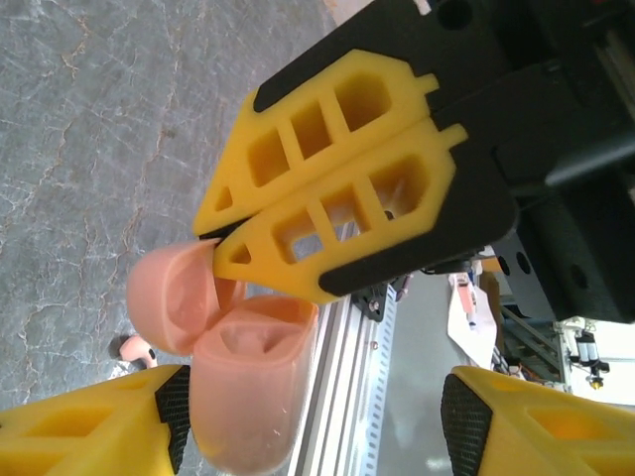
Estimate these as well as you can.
### Which is nearer to us in this shot, the point at (397, 377) or the point at (538, 52)?
point at (538, 52)

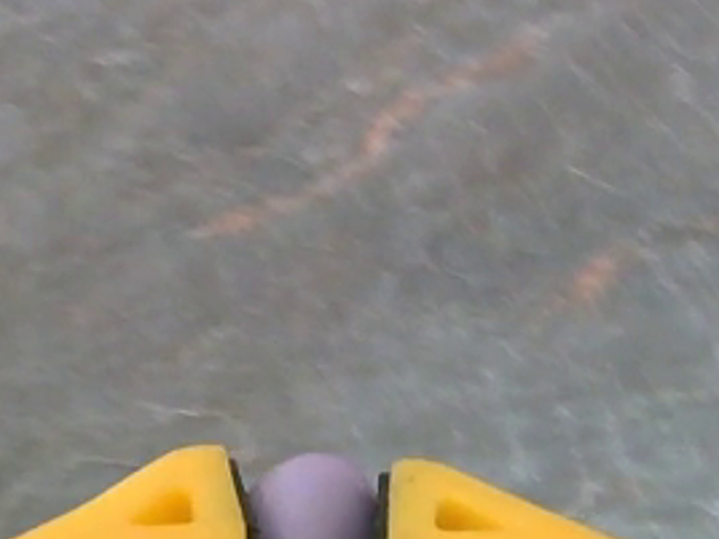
### Which is nearer to us in this shot, the point at (586, 12) or the point at (95, 290)?
point at (586, 12)

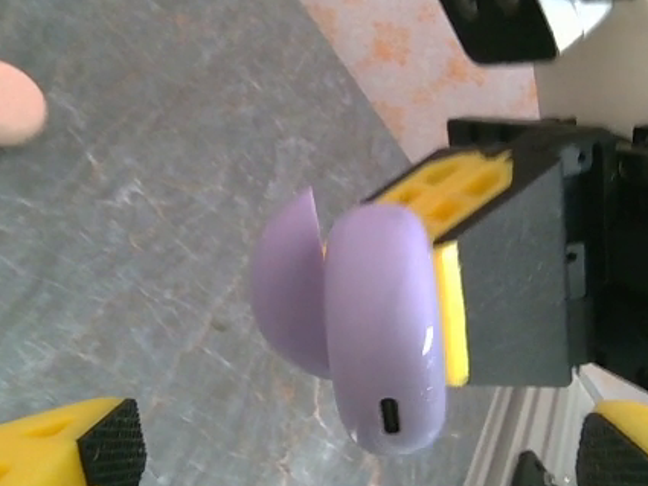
### Which is nearer to us in this shot, the point at (235, 200) or the point at (383, 162)?
point at (235, 200)

